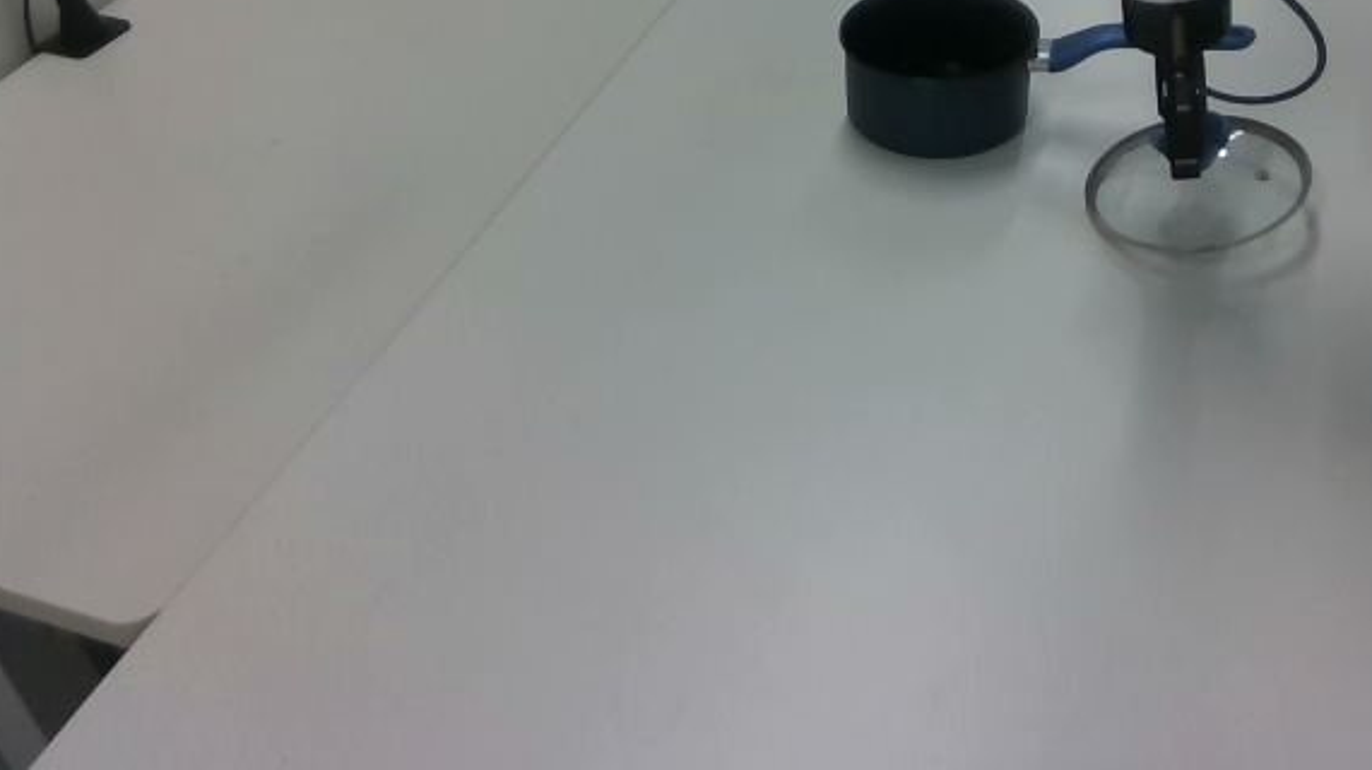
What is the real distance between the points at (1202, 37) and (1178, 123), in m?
0.063
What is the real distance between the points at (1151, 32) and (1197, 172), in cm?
14.2
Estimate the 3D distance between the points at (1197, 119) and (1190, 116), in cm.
0.5
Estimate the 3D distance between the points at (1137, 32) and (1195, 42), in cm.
4.0
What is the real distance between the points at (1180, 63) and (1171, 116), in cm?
3.9
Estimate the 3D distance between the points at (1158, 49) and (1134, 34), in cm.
2.0
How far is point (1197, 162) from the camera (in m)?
1.108
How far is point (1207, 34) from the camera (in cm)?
102.4
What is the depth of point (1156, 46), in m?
1.036
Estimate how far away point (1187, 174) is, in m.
1.110
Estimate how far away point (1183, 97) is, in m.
1.038
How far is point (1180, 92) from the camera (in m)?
1.041
